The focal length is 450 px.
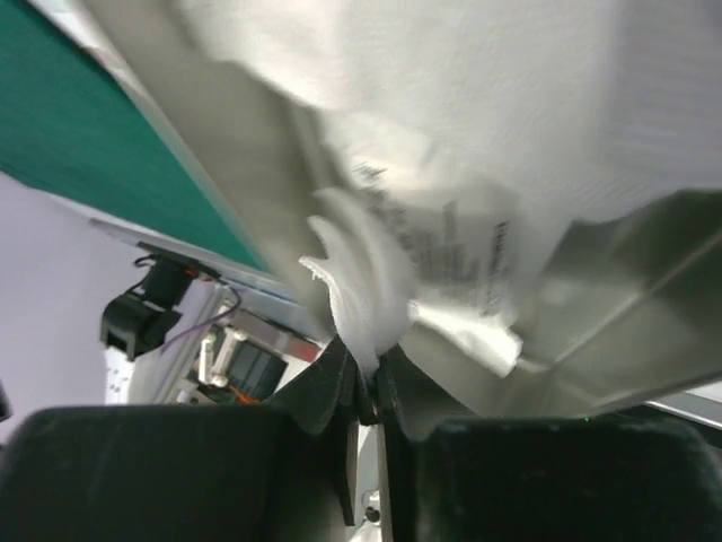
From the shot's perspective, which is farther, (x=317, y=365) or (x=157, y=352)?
(x=157, y=352)

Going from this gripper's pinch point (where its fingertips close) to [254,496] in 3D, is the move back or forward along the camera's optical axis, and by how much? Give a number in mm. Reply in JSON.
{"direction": "back", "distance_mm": 110}

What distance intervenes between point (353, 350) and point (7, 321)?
916mm

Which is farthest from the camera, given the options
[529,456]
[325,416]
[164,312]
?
[164,312]

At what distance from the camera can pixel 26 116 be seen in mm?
252

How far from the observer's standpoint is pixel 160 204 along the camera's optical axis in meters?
0.328

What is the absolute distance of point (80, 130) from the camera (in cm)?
22.6

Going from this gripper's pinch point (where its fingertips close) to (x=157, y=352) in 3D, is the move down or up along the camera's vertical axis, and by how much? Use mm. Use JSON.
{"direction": "down", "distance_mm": 96}

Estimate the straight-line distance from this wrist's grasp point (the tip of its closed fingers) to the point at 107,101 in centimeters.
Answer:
13.2

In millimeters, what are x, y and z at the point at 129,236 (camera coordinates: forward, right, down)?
(765, -418, -72)

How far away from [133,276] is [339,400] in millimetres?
977

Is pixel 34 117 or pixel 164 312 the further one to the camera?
pixel 164 312

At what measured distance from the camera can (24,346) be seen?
80.0 centimetres

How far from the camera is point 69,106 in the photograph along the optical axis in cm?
19.6

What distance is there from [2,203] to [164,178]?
0.704 meters

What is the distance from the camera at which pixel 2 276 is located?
2.478 feet

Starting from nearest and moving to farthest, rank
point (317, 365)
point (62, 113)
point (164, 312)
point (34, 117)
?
point (317, 365) → point (62, 113) → point (34, 117) → point (164, 312)

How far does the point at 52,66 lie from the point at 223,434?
0.181m

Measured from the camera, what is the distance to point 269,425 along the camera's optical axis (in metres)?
0.041

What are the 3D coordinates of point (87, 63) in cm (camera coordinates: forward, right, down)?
(14.4, -9.3, -7.0)

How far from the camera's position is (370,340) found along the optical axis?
0.384ft

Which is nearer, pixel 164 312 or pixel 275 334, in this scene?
pixel 164 312

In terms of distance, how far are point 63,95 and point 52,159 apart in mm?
210

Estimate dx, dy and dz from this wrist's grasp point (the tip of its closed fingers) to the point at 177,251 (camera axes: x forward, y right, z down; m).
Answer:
(0.466, -0.266, -0.055)

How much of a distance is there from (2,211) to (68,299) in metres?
0.189

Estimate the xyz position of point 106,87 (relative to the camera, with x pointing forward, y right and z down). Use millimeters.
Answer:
(154, -93, -67)

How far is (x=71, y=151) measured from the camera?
286 millimetres
